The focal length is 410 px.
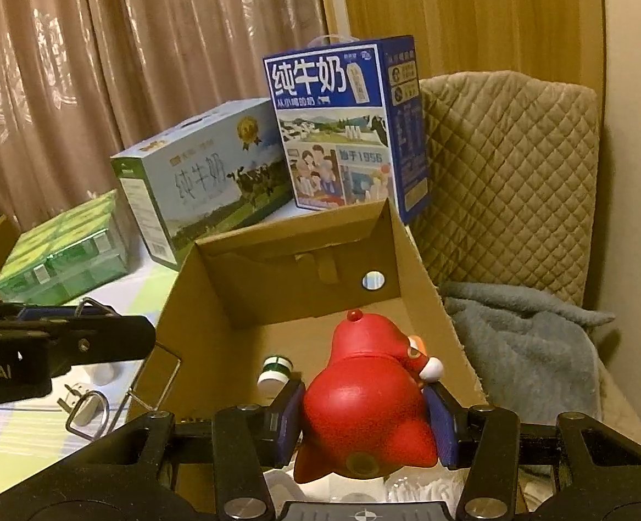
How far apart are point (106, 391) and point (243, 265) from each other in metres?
0.244

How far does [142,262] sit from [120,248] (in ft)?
0.170

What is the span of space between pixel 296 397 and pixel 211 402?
282 millimetres

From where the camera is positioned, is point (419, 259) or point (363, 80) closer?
point (419, 259)

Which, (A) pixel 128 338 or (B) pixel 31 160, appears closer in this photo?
(A) pixel 128 338

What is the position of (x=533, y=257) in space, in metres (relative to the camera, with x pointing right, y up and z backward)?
(0.424, 0.012, -0.745)

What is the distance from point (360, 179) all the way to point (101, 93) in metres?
1.335

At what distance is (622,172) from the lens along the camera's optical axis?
65.5 cm

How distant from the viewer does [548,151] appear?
0.651 m

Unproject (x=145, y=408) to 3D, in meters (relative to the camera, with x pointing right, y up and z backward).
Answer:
(-0.124, -0.100, -0.256)

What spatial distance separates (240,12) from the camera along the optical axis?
4.158 ft

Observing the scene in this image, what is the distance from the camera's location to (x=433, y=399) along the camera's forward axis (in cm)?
11.6

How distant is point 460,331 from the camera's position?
671 millimetres

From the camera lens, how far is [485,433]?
7.7cm

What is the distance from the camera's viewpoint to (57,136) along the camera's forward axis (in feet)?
4.871

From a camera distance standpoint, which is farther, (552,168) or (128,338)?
(552,168)

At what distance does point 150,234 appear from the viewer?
65.0cm
